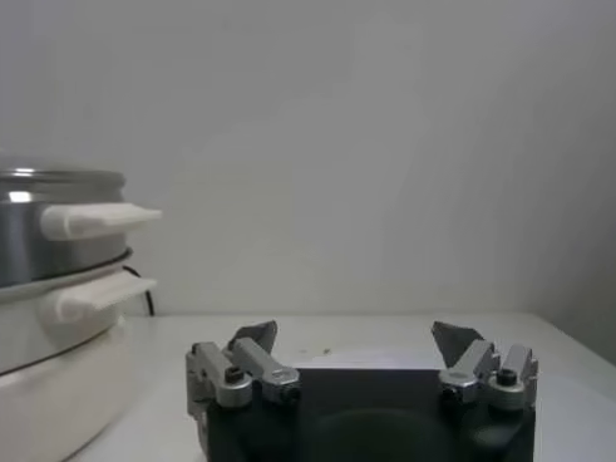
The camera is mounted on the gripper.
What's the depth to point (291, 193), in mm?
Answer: approximately 663 millimeters
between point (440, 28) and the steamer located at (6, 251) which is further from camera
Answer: point (440, 28)
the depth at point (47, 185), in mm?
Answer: approximately 304 millimeters
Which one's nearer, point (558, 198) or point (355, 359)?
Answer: point (355, 359)
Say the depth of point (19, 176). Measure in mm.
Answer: approximately 286 millimeters
